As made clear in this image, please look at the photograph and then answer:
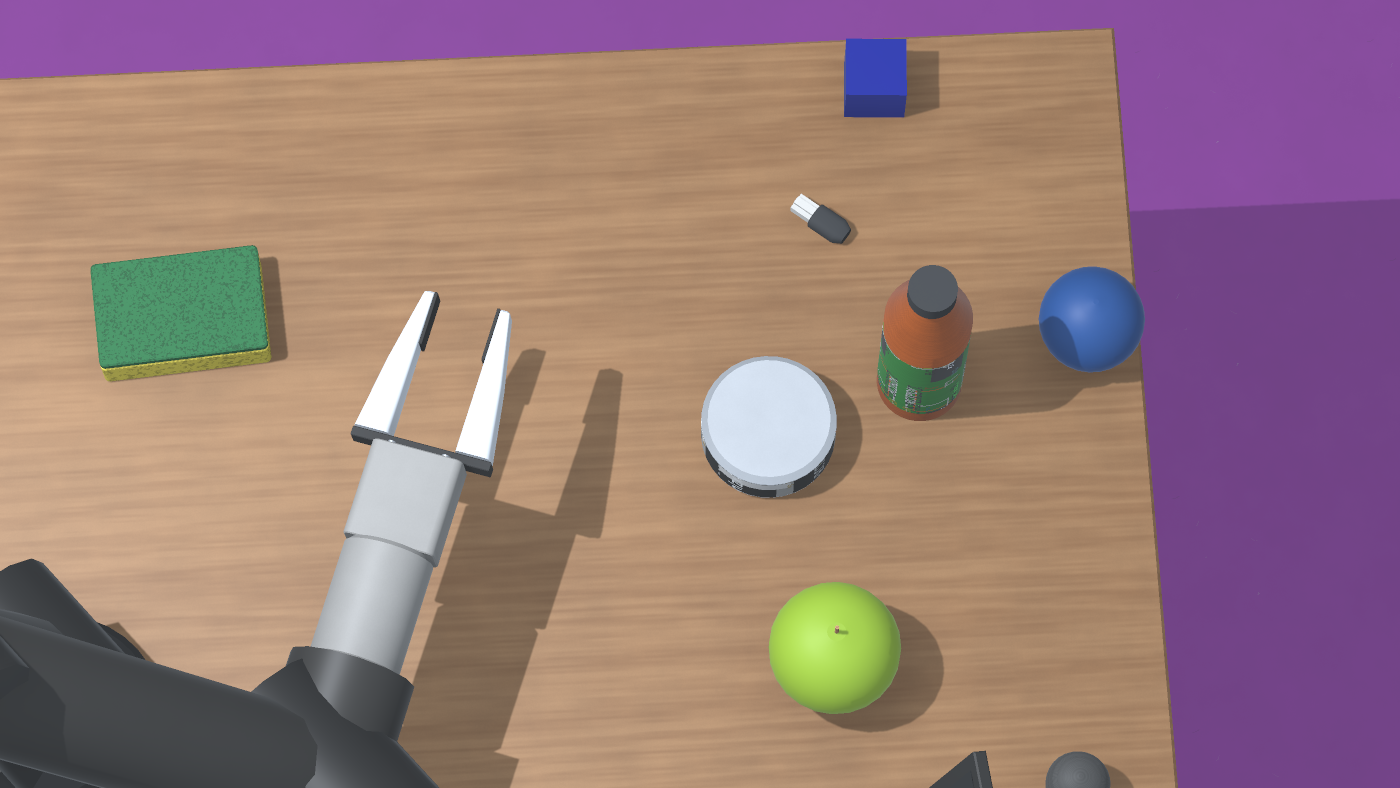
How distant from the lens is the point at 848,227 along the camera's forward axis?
3.026 m

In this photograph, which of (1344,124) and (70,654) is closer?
(70,654)

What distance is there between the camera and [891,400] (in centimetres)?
298.0

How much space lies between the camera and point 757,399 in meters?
2.964

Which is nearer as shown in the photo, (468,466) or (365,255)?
(468,466)

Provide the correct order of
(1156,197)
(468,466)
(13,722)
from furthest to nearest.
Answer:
(1156,197) > (468,466) > (13,722)

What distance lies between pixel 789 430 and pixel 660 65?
27.5 centimetres

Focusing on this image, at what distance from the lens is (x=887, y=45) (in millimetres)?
3035

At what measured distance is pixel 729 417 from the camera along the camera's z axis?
296.0 centimetres

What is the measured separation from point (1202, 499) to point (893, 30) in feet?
1.511

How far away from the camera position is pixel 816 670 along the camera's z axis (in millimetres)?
2875

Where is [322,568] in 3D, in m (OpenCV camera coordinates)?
(-0.237, 0.109, 2.965)

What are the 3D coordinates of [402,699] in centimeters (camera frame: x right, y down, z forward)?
(-17.6, 18.0, 279.3)

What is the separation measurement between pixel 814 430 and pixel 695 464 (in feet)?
0.272

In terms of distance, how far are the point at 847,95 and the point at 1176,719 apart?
31.51 inches

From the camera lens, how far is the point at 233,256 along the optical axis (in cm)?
299.6

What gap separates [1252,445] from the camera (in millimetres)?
3706

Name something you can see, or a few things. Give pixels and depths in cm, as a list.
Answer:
- bottle (924, 345): 287.2 cm
- block (875, 78): 302.8 cm
